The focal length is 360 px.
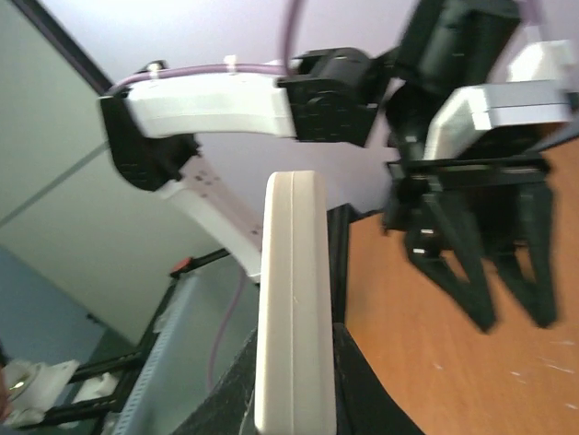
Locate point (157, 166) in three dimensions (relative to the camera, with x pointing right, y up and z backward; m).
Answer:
(-0.151, 0.059, -0.413)

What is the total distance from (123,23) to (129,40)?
2.8 cm

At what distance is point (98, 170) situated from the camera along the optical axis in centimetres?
100.5

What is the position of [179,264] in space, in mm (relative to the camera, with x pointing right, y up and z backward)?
(-316, -137, -1042)

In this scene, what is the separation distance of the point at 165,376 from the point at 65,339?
241.7 cm

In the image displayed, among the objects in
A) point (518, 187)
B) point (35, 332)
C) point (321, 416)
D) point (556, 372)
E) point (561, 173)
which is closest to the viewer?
point (321, 416)

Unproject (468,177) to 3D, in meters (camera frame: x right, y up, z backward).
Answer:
(0.107, 0.024, -0.214)

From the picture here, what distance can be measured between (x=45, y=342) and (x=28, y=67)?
7.822 feet

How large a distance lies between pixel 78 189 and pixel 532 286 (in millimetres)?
1159

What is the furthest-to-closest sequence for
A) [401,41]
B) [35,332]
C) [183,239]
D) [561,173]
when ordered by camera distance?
[35,332] > [183,239] > [561,173] > [401,41]

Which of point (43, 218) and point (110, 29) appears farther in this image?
point (43, 218)

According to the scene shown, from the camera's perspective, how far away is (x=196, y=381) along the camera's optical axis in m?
0.682

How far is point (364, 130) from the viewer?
28.6 centimetres

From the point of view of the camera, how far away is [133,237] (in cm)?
114.1

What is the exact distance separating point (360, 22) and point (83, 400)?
3.248 feet

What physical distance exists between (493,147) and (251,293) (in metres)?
0.651

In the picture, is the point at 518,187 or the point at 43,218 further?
the point at 43,218

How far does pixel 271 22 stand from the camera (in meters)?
0.611

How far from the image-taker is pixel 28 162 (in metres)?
1.040

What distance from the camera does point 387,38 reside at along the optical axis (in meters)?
0.606

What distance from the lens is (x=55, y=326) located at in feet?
8.570

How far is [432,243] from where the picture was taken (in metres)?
0.233

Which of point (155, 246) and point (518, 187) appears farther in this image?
point (155, 246)
